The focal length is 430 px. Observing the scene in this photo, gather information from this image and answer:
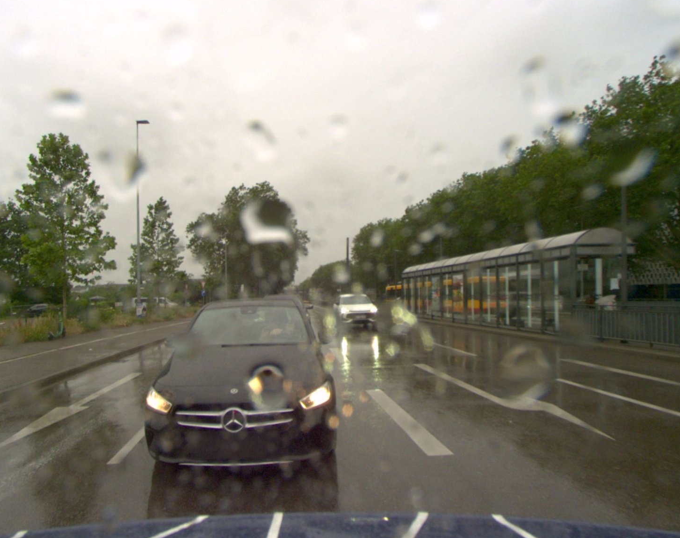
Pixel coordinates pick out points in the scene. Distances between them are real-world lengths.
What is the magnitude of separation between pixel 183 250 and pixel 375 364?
24.2 meters

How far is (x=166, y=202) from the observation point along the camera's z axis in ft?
97.6

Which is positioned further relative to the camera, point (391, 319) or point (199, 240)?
point (199, 240)

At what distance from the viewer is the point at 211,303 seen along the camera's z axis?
57.8 metres

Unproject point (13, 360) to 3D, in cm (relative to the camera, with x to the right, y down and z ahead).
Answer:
(-860, 238, 998)

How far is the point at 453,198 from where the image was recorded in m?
61.3

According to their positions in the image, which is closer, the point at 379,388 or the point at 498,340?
the point at 379,388

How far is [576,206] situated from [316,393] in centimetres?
4795

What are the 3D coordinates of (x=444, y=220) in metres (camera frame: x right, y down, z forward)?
(14.28, -6.76, 65.09)

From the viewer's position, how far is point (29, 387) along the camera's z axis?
7231 mm

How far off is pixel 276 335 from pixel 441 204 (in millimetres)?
65338

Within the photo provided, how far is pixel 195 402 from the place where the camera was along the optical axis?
3356mm

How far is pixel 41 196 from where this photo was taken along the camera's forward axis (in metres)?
16.4

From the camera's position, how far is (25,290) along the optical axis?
51259mm

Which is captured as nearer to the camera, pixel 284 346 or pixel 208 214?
pixel 284 346

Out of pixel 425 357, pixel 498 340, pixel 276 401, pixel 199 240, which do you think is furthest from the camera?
pixel 199 240

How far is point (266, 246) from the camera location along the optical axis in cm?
5777

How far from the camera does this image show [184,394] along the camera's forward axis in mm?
3497

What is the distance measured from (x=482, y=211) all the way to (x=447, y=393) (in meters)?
49.5

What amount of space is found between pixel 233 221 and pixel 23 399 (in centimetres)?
4997

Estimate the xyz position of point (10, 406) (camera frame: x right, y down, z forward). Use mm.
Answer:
(-5526, 2276, 6280)

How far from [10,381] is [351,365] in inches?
286

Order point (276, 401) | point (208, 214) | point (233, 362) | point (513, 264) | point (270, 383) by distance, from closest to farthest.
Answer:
point (276, 401) < point (270, 383) < point (233, 362) < point (513, 264) < point (208, 214)
